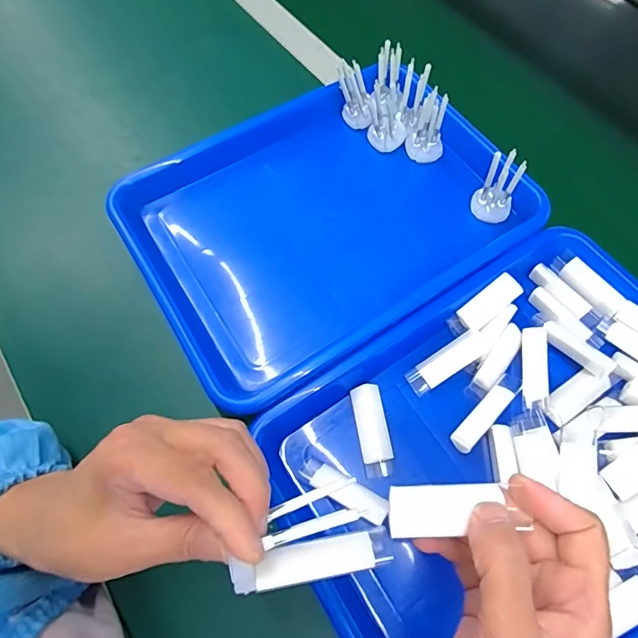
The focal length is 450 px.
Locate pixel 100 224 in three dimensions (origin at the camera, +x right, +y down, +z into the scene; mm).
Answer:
(-530, -233, 1141)

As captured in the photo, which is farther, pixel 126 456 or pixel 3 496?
pixel 3 496

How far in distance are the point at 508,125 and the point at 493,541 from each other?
2262 millimetres

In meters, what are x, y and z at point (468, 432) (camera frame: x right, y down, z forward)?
(0.108, 0.081, 0.321)

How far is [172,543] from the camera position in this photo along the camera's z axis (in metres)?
0.217

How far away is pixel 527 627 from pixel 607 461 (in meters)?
0.181

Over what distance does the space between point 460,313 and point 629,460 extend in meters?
0.155

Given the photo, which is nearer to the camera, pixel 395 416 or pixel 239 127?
pixel 395 416

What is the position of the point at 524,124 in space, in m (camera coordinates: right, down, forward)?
(1.008, -0.948, 2.082)

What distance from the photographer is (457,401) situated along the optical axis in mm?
343

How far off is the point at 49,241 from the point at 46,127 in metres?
0.299

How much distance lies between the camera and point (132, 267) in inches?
48.01

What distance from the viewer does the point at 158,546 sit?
216 mm

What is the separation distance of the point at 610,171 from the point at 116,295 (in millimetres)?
1823

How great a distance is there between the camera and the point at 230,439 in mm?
222

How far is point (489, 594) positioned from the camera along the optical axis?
18.5 cm

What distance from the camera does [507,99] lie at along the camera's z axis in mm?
2021

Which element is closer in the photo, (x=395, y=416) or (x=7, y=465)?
(x=7, y=465)

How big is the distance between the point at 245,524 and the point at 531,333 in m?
0.260

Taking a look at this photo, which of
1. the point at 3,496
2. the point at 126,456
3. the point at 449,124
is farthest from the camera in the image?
the point at 449,124

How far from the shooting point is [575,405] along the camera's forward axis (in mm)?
330

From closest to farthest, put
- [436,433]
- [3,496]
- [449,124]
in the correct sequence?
[3,496] → [436,433] → [449,124]

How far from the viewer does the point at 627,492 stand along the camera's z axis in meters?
0.300
